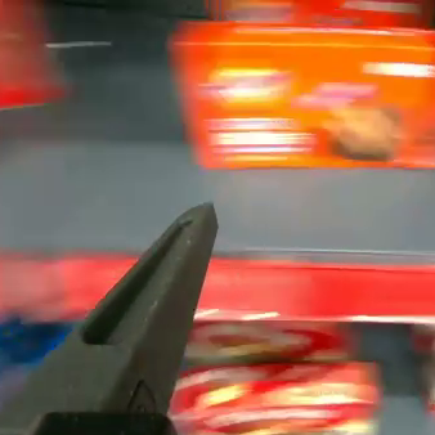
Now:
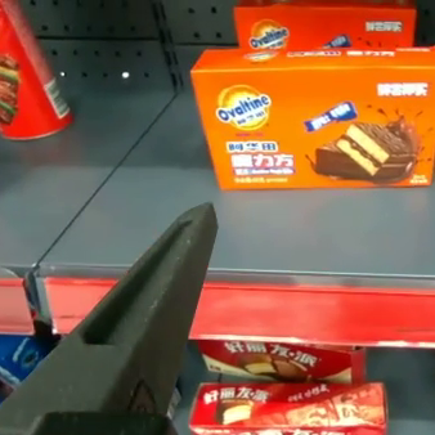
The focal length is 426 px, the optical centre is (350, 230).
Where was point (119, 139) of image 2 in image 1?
[100, 114]
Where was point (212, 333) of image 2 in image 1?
[207, 312]
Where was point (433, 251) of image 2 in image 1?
[426, 231]
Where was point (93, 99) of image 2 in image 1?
[70, 72]
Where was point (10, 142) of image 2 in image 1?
out of view
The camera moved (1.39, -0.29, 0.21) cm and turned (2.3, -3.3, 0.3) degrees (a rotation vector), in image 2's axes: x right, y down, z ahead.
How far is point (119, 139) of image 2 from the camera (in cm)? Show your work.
Match in image 1: (100, 114)
Lens distortion: small
Corrected for the turn = (100, 114) rotated by (-2.3, 3.3, -0.3) degrees = (134, 137)
Disparity in x = 134 - 119 = 15 px
Pixels from centre = 134 - 350 = -216 px
Depth = (focal length · move right - pixels from centre · move ahead) / disparity = (426 · 1.39 - (-216) · 0.21) / 15 = (592.14 - (-45.36)) / 15 = 637.5 / 15 = 42.5 cm
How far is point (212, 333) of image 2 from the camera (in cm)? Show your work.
Match in image 1: (207, 312)
Lens distortion: small
Corrected for the turn = (207, 312) rotated by (-2.3, 3.3, -0.3) degrees = (233, 329)
Disparity in x = 233 - 212 = 21 px
Pixels from centre = 233 - 350 = -117 px
Depth = (focal length · move right - pixels from centre · move ahead) / disparity = (426 · 1.39 - (-117) · 0.21) / 21 = (592.14 - (-24.57)) / 21 = 616.71 / 21 = 29.4 cm
